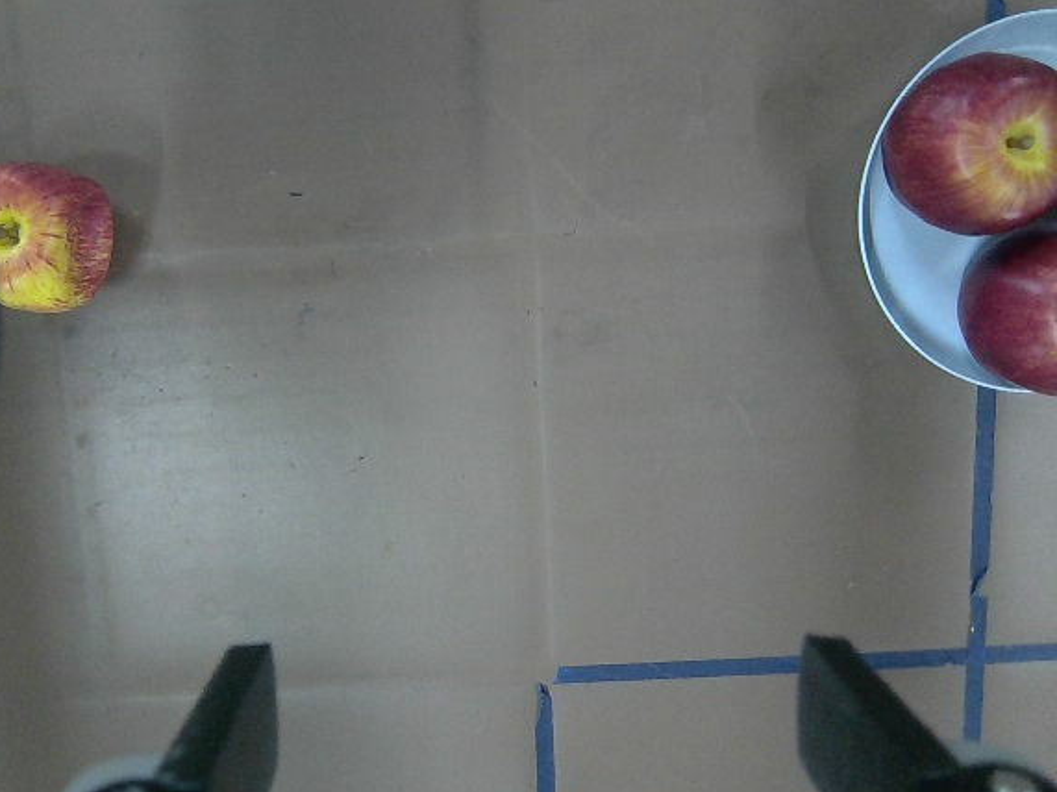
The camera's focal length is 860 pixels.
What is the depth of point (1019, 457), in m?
0.452
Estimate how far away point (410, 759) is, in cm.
48.4
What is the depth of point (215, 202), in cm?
43.9
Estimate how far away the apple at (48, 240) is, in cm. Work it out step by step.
True size ~ 6.9 cm
Opposite edges: (21, 164), (73, 308)
Apparent size = sqrt((73 - 21)**2 + (308 - 164)**2) = 153 px
Depth = focal length * true size / apparent size = 860 * 6.9 / 153 = 38.8 cm
